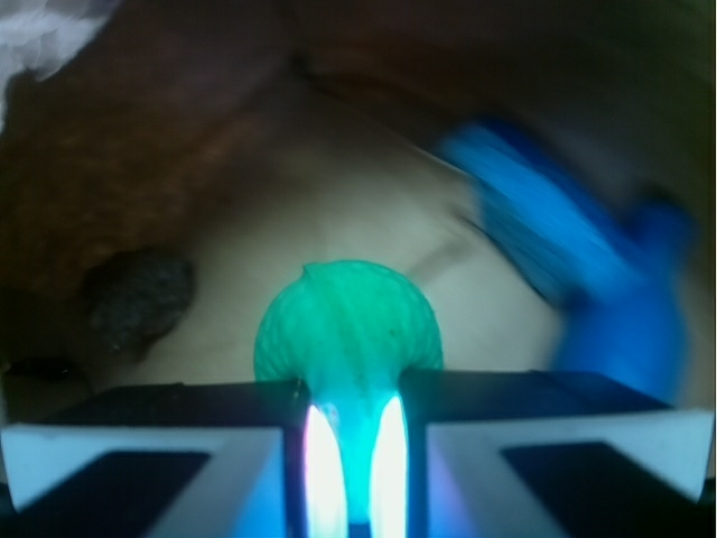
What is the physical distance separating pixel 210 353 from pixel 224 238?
0.139 feet

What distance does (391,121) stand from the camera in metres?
0.140

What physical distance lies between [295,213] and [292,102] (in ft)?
0.157

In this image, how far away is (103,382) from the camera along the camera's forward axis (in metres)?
0.132

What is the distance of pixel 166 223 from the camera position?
14.2 cm

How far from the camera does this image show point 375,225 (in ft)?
0.435

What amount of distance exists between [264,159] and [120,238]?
65 millimetres

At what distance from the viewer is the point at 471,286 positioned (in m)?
0.124

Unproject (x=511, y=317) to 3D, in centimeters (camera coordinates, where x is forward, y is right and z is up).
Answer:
(12.1, 5.7, -1.4)

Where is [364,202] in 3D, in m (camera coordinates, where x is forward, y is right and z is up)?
(0.135, 0.009, 0.026)

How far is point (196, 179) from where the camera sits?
14.4cm

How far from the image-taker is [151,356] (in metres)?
0.132

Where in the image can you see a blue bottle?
(627, 304)

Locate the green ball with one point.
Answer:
(348,325)

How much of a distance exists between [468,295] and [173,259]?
10.8 cm

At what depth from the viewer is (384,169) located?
5.37 inches
